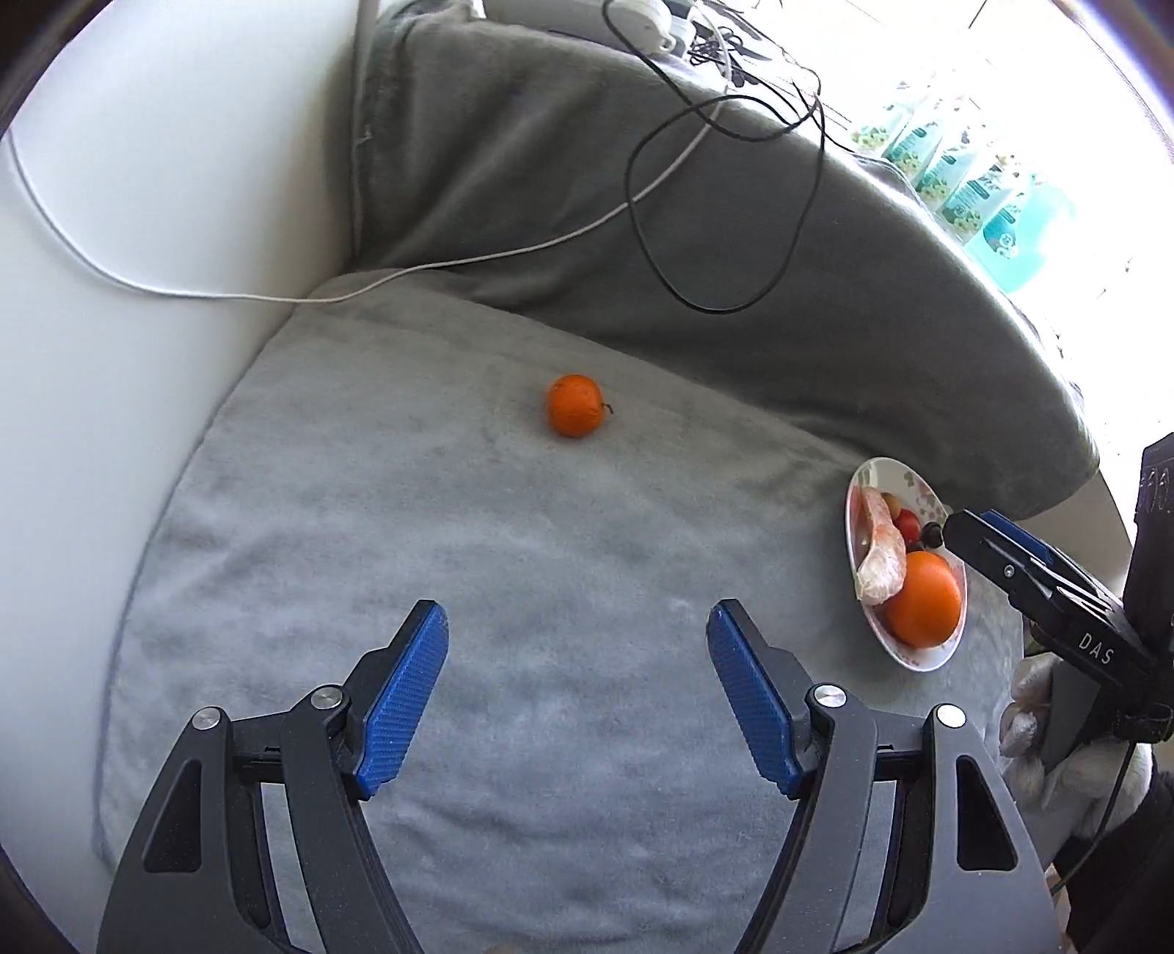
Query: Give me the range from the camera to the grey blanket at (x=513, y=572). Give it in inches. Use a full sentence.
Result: Looking through the camera, the grey blanket at (x=513, y=572) is about 8.9 inches away.
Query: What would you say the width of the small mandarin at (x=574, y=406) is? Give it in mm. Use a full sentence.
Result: The estimated width of the small mandarin at (x=574, y=406) is 35 millimeters.
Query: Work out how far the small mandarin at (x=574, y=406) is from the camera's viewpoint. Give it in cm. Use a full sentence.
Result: The small mandarin at (x=574, y=406) sits 25.2 centimeters from the camera.
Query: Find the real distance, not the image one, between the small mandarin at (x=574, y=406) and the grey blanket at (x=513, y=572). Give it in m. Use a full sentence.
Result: The direct distance between the small mandarin at (x=574, y=406) and the grey blanket at (x=513, y=572) works out to 0.098 meters.
